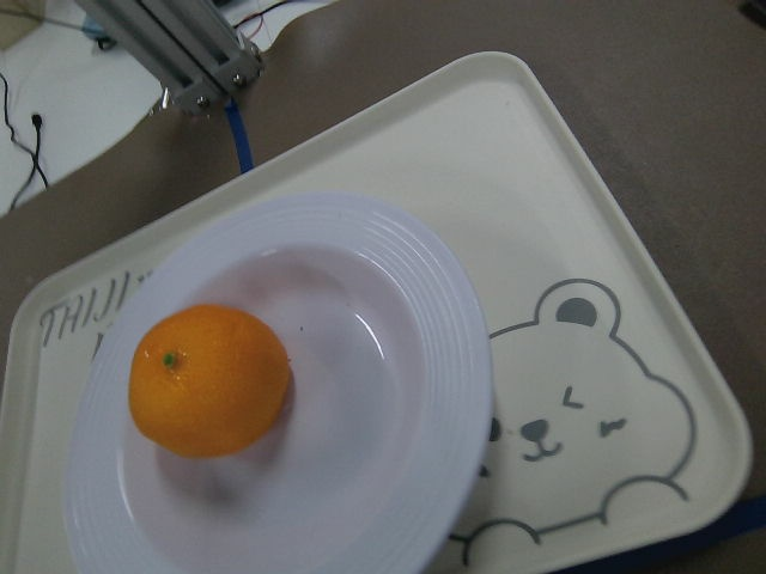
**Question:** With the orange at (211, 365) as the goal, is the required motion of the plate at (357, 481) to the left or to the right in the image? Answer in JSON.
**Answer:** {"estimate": "left"}

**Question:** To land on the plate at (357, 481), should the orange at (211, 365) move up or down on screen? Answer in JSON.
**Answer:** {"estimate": "down"}

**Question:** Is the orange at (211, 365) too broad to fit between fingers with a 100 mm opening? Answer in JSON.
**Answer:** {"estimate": false}

